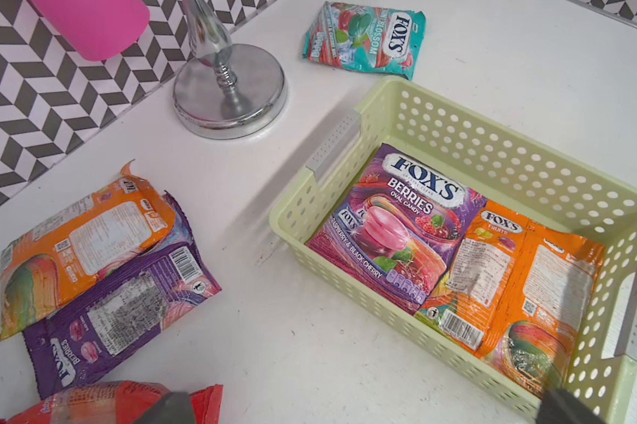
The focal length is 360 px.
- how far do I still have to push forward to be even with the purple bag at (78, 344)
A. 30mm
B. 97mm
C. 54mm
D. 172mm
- D
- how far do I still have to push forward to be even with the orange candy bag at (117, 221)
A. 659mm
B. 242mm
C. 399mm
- B
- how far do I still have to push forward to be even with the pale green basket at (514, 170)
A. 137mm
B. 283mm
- B
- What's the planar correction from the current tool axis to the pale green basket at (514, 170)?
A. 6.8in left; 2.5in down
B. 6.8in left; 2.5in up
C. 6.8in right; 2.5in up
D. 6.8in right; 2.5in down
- D
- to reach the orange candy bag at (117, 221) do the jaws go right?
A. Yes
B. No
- B
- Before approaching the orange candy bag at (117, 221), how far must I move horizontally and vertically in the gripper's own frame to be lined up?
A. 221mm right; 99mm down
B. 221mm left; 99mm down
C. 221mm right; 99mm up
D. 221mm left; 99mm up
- B
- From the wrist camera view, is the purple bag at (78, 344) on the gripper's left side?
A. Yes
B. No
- A
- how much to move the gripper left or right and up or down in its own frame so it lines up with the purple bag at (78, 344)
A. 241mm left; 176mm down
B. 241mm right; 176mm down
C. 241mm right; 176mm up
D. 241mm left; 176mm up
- A
